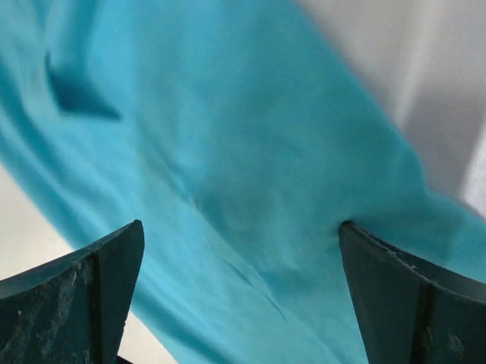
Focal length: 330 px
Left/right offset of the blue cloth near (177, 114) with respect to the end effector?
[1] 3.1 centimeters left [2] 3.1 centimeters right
1
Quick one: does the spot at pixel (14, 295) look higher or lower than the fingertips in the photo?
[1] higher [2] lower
2
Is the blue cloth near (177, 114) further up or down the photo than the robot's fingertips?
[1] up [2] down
1
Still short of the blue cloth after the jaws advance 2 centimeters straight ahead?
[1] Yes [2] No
1
